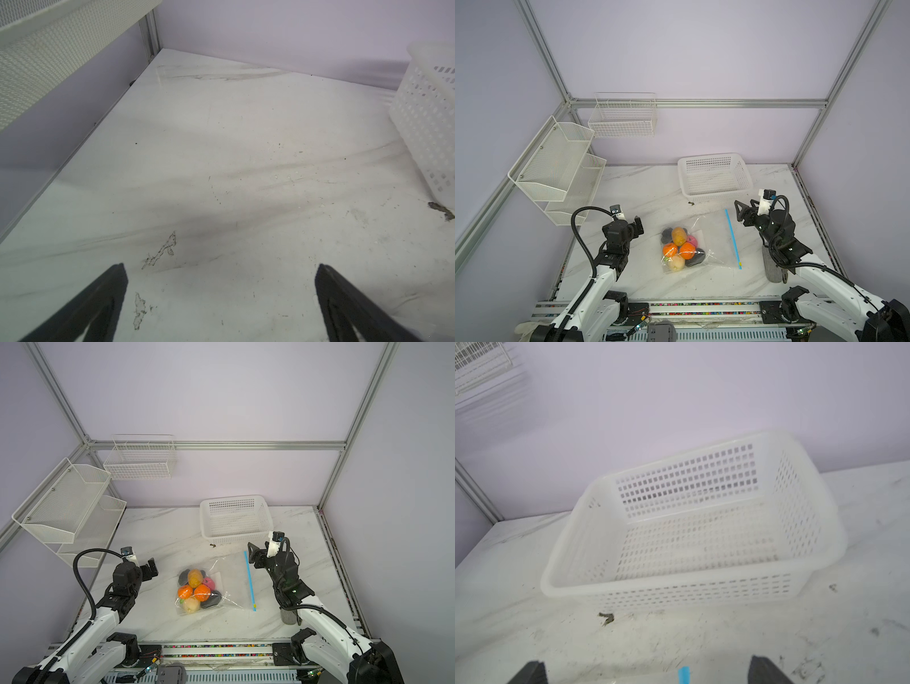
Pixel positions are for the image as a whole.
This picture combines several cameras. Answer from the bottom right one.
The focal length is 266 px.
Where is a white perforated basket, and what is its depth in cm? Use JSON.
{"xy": [680, 584], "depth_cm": 27.5}
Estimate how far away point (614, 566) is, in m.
0.47
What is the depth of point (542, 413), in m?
0.57
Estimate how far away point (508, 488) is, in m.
0.76
